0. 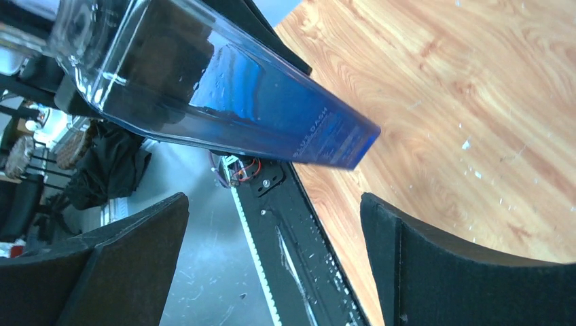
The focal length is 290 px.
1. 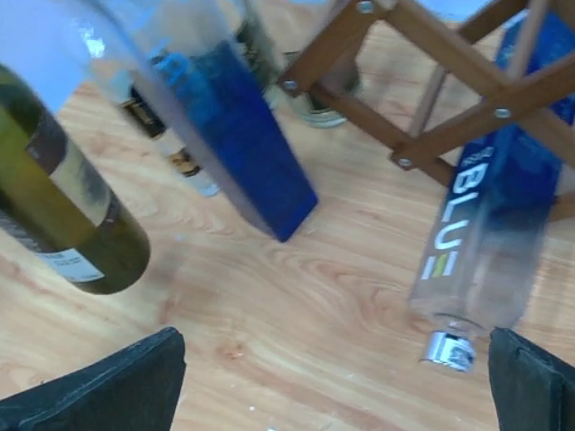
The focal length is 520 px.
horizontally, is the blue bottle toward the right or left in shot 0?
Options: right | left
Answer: left
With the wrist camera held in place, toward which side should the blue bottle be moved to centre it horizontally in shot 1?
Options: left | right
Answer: right
